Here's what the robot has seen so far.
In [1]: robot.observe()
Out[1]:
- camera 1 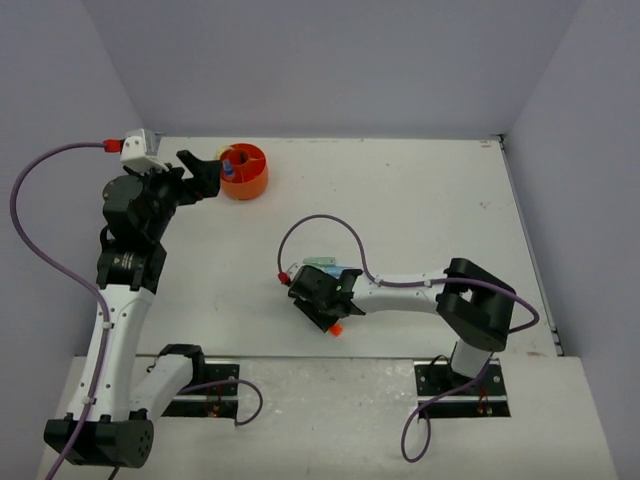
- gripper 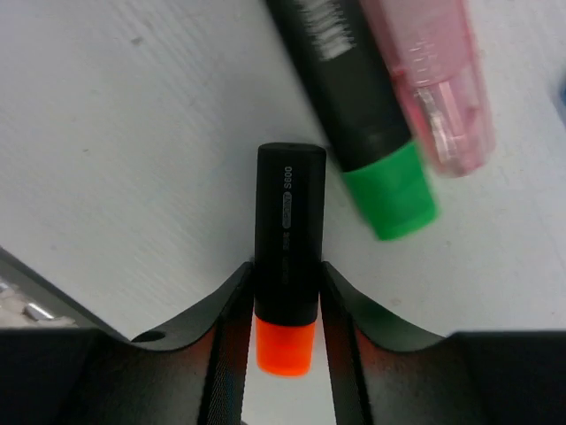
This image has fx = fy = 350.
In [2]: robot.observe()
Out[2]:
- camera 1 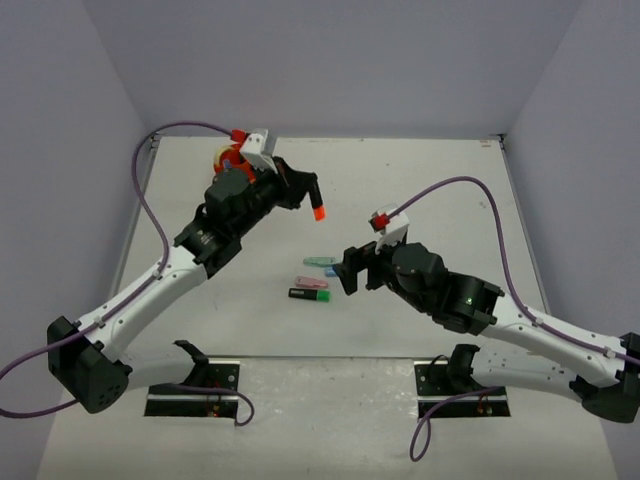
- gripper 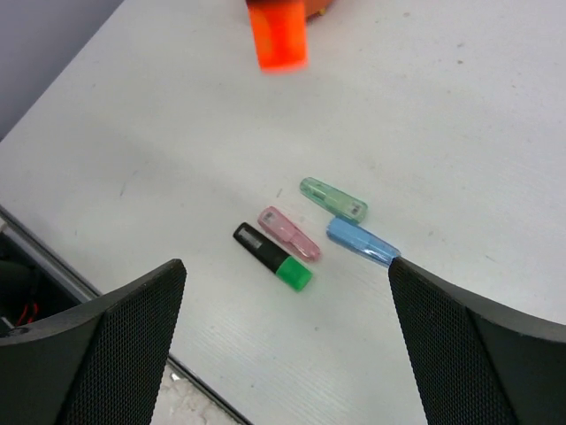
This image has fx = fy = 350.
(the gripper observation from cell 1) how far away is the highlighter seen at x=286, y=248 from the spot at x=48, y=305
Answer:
roughly 11.6 cm
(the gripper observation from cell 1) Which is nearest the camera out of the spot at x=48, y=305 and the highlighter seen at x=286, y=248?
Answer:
the highlighter seen at x=286, y=248
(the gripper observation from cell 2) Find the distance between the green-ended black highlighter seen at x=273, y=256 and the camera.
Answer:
roughly 38.6 cm
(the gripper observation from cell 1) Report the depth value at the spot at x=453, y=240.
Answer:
roughly 14.5 cm
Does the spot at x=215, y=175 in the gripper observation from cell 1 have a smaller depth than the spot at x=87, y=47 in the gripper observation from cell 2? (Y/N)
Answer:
Y
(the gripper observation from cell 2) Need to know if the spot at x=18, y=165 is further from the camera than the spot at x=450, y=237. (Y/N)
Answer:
Y
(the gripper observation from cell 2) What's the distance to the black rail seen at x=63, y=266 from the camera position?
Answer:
roughly 45.5 cm
